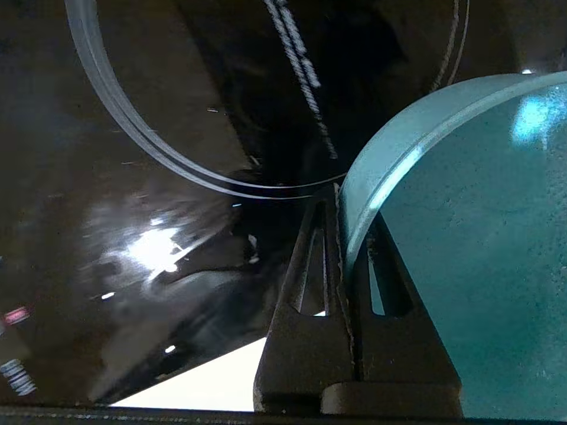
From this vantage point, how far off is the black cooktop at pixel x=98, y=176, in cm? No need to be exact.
21 centimetres
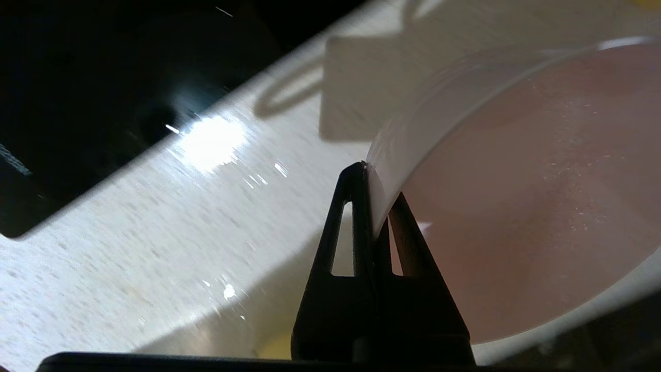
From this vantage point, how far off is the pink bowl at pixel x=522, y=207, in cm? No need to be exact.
17 centimetres
